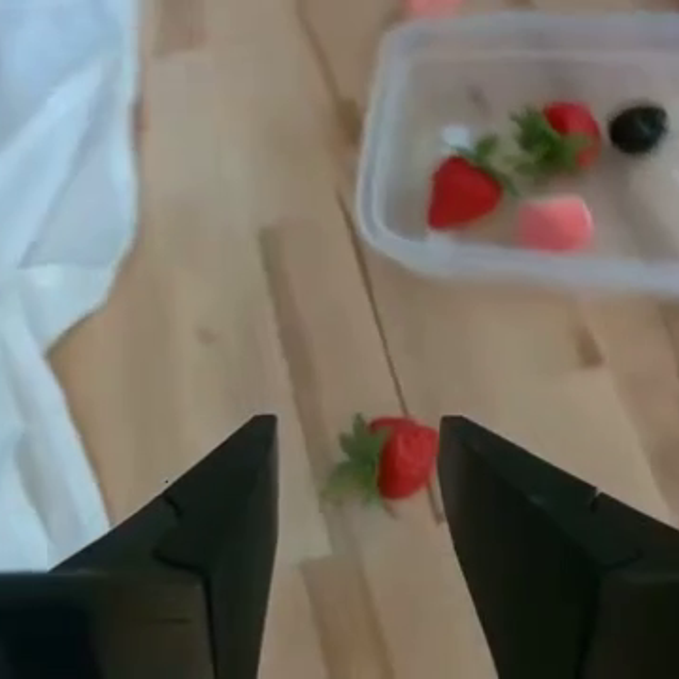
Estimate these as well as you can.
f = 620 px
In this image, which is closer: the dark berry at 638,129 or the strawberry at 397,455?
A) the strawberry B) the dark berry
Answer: A) the strawberry
